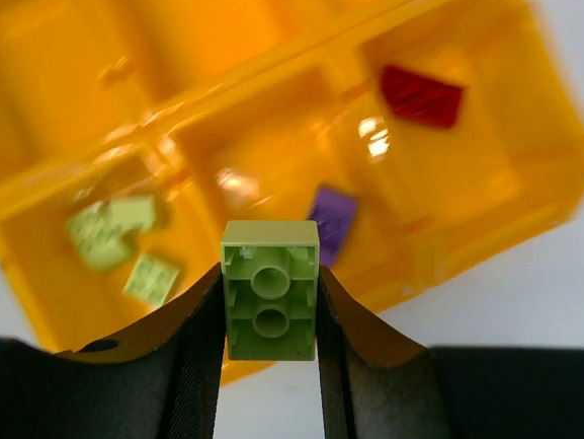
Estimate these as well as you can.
Checking: how far is the red brick seen at column 421, row 95 from the purple brick seen at column 330, row 220?
Options: 11.2 centimetres | 23.8 centimetres
11.2 centimetres

In this image, which is closer: the spot at column 245, row 337 or the purple brick seen at column 330, row 220?
Options: the purple brick seen at column 330, row 220 | the spot at column 245, row 337
the spot at column 245, row 337

Depth comparison between the orange-yellow tray seen at column 268, row 99 and the spot at column 495, row 161: which is farther?
Options: the spot at column 495, row 161 | the orange-yellow tray seen at column 268, row 99
the spot at column 495, row 161

From where this photo was taken, how far away is the red brick seen at column 421, row 95?
Options: 28.8 centimetres | 44.2 centimetres | 18.8 centimetres
28.8 centimetres

Estimate the distance between the camera and the yellow-green brick seen at column 268, row 272.
Options: 12.8 centimetres | 3.6 centimetres | 24.1 centimetres | 6.8 centimetres
12.8 centimetres

